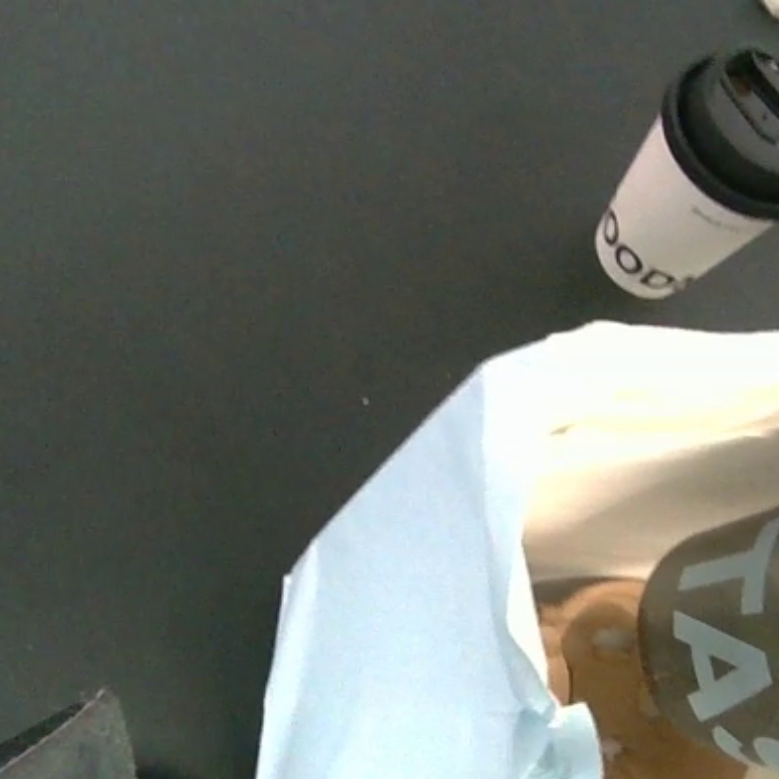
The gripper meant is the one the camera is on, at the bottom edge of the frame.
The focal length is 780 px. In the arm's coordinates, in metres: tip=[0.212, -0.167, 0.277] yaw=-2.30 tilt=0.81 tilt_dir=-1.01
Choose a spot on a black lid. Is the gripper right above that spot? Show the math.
Black lid: at (746, 123)
Where the gripper would land: (295, 744)
Offset right in the image ≈ 0.169 m
Offset up in the image ≈ 0.267 m
Image right, in the arm's axes = (cos(yaw), sin(yaw)) = (cos(-2.30), sin(-2.30)) = (-0.666, -0.746)
Image up, in the arm's axes = (-sin(yaw), cos(yaw)) = (0.746, -0.666)
Move = offset right × image right + offset up × image up = 0.169 × (-0.666, -0.746) + 0.267 × (0.746, -0.666) = (0.087, -0.304) m
New position = tip + move = (0.212, -0.167) + (0.087, -0.304) = (0.299, -0.471) m
Length of the move = √(0.087² + (-0.304)²) = 0.316 m
Lined up (within 0.02 m)? 0.316 ≥ 0.02, so no
